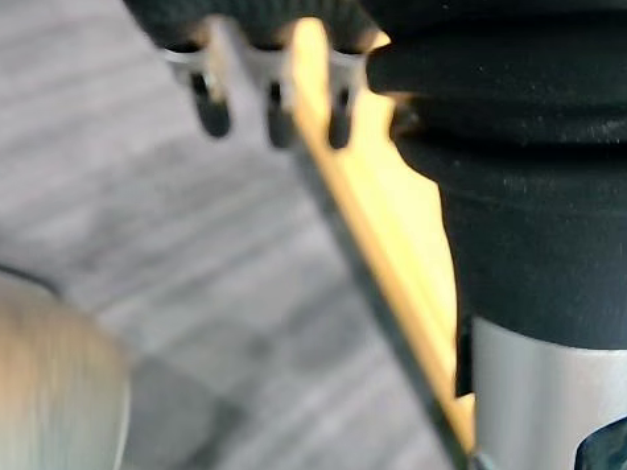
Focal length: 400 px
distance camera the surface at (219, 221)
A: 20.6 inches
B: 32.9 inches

A

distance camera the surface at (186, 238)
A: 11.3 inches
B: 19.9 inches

B

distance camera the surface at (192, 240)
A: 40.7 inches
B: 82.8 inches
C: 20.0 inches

C

